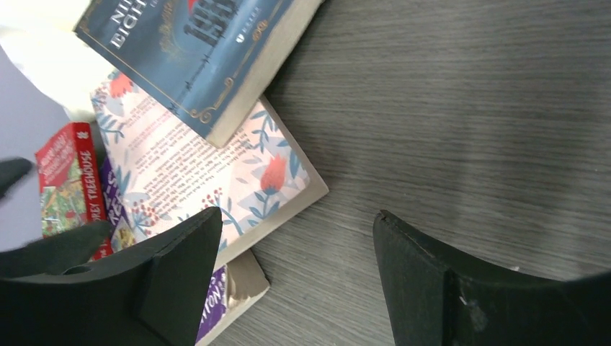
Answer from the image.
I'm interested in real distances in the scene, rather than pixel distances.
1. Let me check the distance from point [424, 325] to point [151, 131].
approx 21.8 centimetres
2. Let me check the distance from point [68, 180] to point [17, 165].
approx 17.1 centimetres
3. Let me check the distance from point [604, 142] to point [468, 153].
approx 5.3 centimetres
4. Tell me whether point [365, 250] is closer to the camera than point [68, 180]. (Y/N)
Y
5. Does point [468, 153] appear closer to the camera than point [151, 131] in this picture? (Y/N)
Y
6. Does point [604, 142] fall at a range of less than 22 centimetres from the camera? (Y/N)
Y
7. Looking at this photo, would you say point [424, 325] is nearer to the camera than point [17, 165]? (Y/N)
Y
